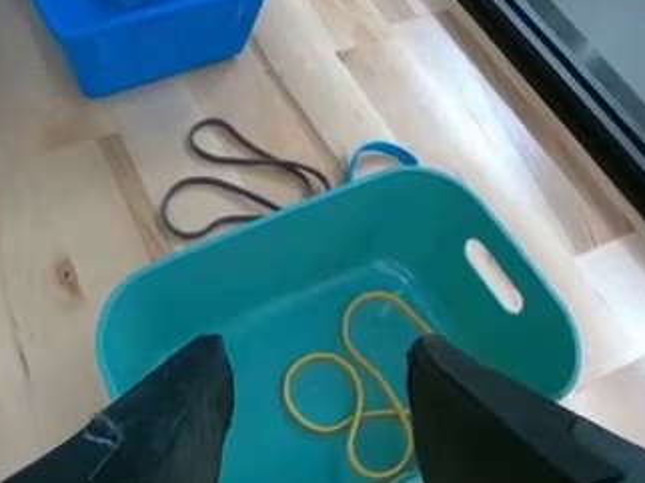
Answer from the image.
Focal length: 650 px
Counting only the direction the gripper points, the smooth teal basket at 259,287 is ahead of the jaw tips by 15 cm.
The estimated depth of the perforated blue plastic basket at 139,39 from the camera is 30 cm.
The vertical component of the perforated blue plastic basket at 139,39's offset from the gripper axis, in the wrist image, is 4 cm up.
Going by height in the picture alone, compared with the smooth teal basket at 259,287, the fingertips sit lower.
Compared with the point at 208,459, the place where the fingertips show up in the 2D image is higher.
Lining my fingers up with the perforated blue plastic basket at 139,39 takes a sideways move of 7 cm to the left.
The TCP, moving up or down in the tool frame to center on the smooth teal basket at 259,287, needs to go 5 cm down.
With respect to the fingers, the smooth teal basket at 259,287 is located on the left.
